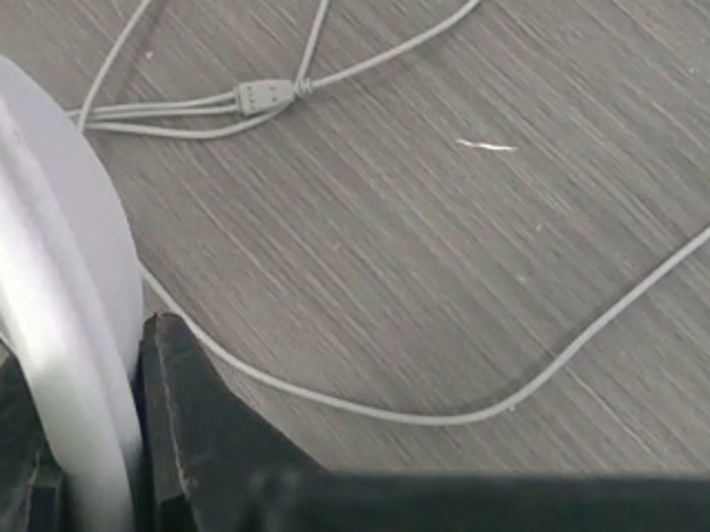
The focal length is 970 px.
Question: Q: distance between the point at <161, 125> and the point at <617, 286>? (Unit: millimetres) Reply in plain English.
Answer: My estimate is 208mm.

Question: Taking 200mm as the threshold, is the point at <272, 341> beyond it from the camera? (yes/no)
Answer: Yes

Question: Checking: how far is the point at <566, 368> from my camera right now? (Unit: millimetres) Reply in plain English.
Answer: Looks like 424mm.

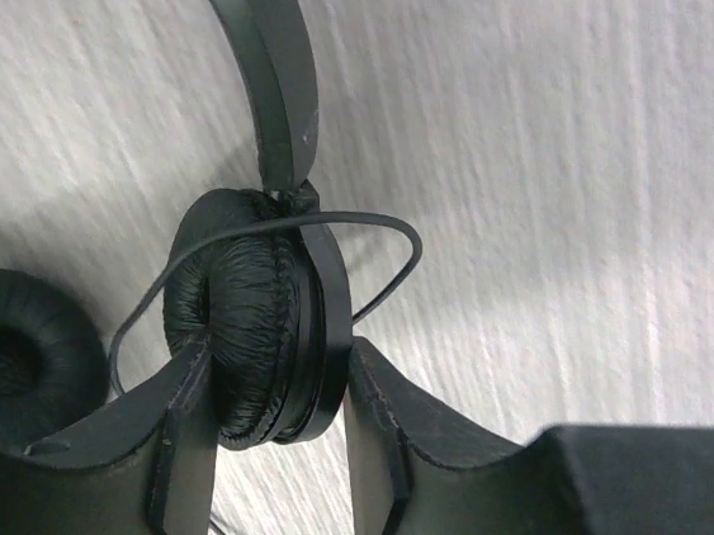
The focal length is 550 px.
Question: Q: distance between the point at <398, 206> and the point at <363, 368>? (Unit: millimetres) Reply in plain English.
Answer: My estimate is 74mm.

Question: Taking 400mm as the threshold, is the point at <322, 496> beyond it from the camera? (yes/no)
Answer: No

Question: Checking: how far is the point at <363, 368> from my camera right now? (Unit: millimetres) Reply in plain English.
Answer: Looks like 117mm.

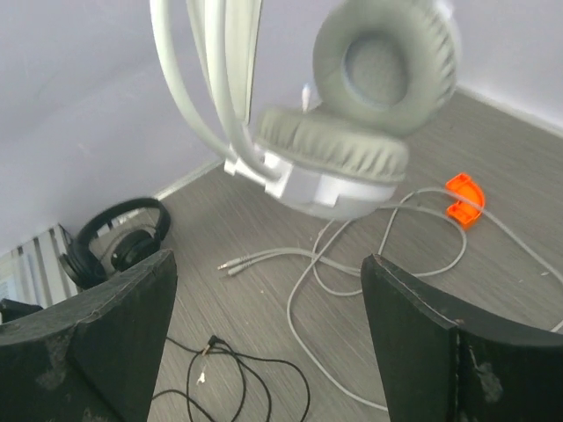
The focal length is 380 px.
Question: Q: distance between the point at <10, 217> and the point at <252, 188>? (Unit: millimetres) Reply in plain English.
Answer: My estimate is 407mm.

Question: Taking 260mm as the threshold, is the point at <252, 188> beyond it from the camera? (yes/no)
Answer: Yes

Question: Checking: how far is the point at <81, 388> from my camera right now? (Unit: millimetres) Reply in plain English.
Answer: Looks like 76mm.

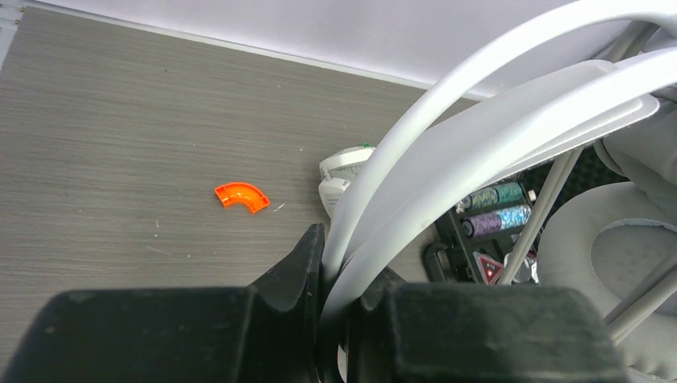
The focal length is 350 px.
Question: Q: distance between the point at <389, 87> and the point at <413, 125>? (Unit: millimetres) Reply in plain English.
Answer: My estimate is 753mm.

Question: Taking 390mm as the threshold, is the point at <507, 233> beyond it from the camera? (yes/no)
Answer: Yes

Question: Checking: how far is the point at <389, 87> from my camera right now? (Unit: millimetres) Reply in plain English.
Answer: Looks like 794mm.

